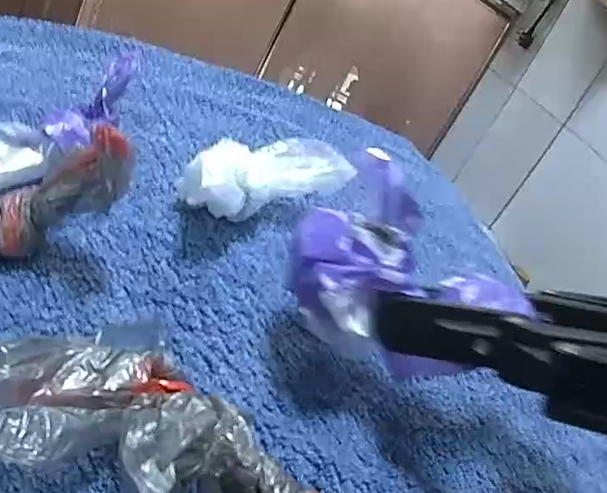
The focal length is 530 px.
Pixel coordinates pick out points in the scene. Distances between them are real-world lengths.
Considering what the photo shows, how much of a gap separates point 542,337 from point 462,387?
0.111m

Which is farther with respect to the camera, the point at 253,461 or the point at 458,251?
the point at 458,251

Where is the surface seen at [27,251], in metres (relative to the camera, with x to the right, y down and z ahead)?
(-0.091, -0.001, 0.160)

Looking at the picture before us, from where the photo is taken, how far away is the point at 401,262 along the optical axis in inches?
7.13

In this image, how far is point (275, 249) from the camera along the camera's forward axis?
243mm

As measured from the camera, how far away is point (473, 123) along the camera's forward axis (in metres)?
1.140

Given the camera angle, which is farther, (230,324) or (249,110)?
(249,110)

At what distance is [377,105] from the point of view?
4.016 ft

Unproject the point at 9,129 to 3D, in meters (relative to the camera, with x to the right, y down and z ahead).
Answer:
(-0.109, -0.050, 0.176)

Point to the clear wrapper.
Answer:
(120, 411)

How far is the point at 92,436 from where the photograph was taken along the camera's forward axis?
109mm

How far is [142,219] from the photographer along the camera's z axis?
21.1 cm

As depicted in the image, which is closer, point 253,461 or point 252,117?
point 253,461

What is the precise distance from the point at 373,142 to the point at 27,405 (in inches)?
16.16

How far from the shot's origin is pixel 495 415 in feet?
0.764

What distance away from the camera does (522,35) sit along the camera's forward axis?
1.012 metres

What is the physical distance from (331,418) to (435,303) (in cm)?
5.4

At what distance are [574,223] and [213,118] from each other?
80.3 centimetres
